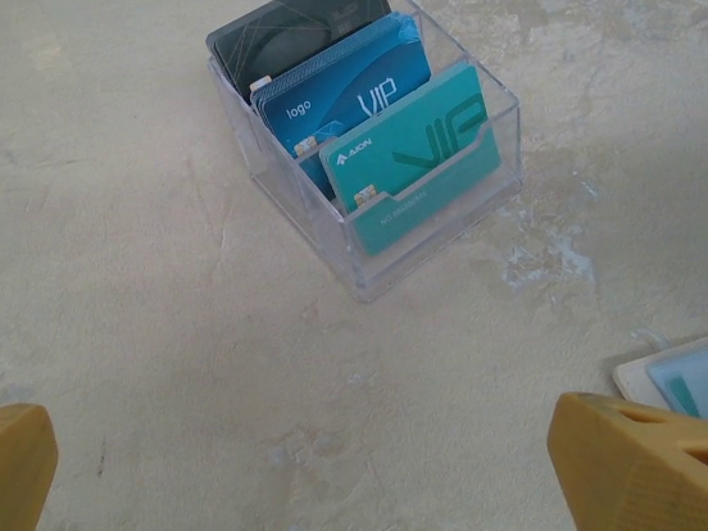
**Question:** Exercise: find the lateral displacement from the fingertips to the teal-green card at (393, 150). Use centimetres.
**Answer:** right by 4.2

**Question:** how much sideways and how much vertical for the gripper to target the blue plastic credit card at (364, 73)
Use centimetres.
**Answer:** right by 3.1, up by 3.9

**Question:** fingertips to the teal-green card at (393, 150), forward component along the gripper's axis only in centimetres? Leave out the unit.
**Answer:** 14.6

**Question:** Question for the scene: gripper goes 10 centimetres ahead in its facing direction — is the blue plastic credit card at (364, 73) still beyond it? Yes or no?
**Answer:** yes

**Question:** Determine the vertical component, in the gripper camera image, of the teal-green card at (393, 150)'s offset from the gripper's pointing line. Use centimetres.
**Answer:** up by 1.0

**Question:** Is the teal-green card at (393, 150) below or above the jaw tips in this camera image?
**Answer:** above

